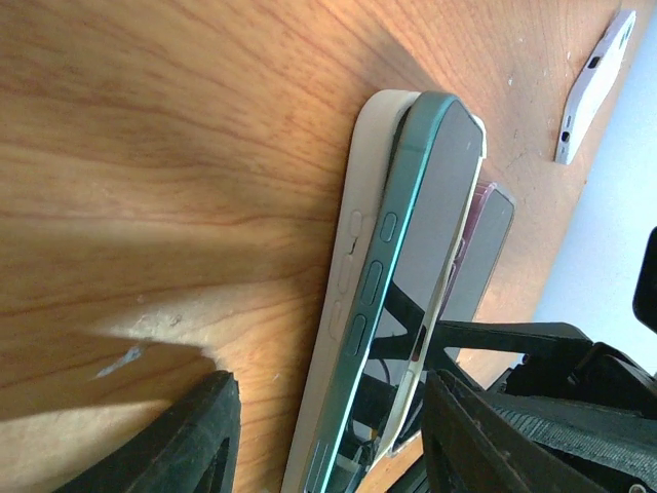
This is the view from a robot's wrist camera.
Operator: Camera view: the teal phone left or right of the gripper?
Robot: right
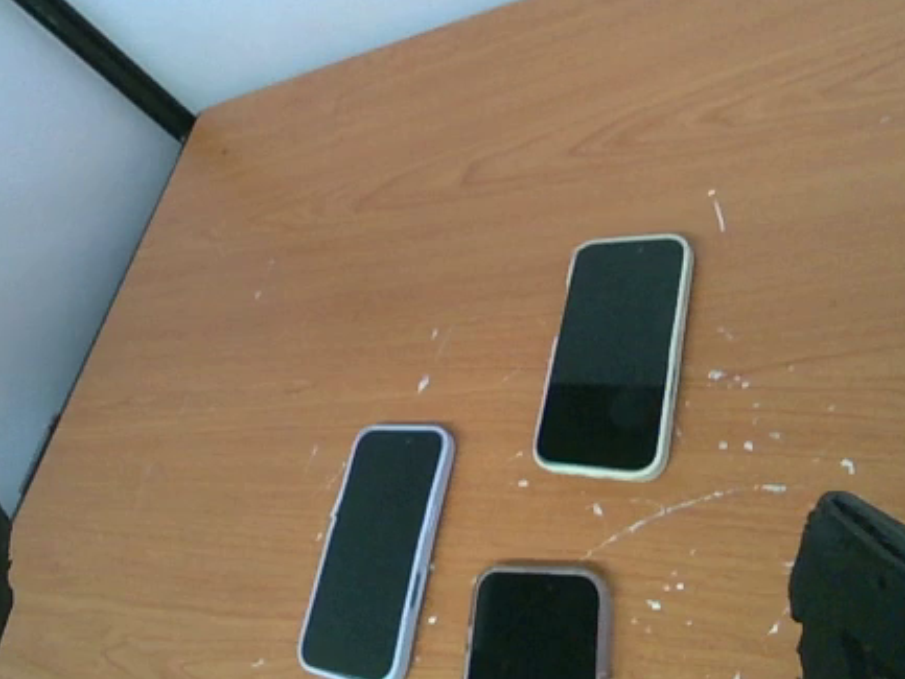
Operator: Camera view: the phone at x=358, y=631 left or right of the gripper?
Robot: left
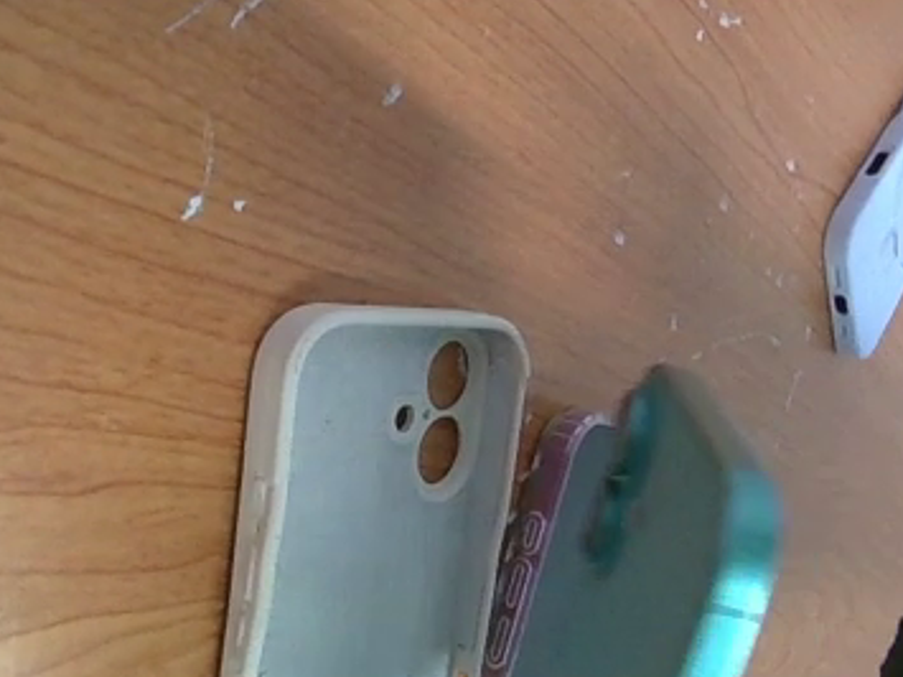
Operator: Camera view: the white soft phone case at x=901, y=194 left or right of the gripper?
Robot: right
